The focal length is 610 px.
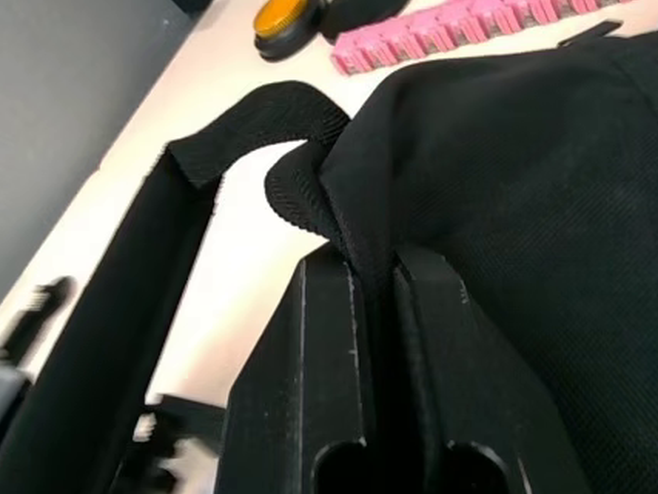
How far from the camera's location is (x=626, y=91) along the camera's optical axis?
129mm

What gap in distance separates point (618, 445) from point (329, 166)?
0.06 m

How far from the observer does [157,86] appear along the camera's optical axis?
727 millimetres

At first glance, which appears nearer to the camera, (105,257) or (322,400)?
(322,400)

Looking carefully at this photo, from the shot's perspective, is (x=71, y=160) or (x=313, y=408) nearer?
(x=313, y=408)

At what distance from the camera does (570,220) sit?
0.11m

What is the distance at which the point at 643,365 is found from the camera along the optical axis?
0.304 feet

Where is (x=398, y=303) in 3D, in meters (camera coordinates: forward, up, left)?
(0.077, -0.007, -0.009)

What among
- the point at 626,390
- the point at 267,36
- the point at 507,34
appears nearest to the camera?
the point at 626,390

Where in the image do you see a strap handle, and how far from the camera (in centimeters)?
(148, 299), 11.7 centimeters

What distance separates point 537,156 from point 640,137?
0.79 inches

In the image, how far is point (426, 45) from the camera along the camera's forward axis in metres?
0.44

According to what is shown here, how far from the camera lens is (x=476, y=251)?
0.364 feet

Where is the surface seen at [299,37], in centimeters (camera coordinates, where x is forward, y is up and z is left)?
(55.6, 19.7, 2.8)

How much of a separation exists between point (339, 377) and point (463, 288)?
2.2cm

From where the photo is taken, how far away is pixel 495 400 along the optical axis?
6.4 centimetres

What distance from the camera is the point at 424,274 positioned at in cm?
7.9

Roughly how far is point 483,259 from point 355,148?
0.101 ft
